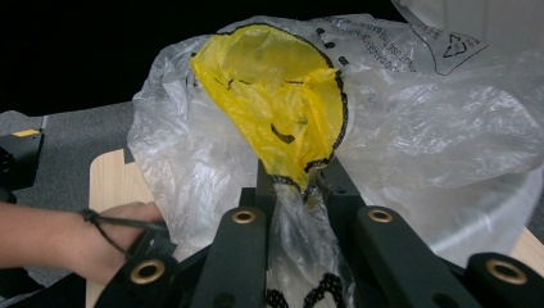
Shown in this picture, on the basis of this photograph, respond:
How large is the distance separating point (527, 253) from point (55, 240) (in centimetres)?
58.6

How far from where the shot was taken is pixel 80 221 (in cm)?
29.3

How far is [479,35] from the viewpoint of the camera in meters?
0.188

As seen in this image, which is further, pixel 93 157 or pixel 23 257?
pixel 93 157

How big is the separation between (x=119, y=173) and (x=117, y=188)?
2.7 cm

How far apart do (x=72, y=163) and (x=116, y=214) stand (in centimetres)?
119.8

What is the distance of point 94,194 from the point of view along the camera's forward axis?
1.417ft

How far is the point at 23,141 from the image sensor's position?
4.236 ft

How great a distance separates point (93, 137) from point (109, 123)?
0.338ft

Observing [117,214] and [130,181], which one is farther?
[130,181]

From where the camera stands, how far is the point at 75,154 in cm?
126.3

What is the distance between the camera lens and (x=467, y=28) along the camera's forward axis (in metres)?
0.193

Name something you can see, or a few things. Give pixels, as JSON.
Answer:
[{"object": "crumpled plastic wrapper", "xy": [282, 96]}]

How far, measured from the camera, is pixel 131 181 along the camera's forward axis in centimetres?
44.6

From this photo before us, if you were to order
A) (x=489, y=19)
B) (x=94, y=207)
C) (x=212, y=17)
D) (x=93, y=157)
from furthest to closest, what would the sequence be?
1. (x=93, y=157)
2. (x=212, y=17)
3. (x=94, y=207)
4. (x=489, y=19)

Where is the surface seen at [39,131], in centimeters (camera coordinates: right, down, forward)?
(-111.6, -10.6, 132.9)

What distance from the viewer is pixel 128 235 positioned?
10.41 inches

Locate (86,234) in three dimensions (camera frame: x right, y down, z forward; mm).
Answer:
(-184, 80, 276)
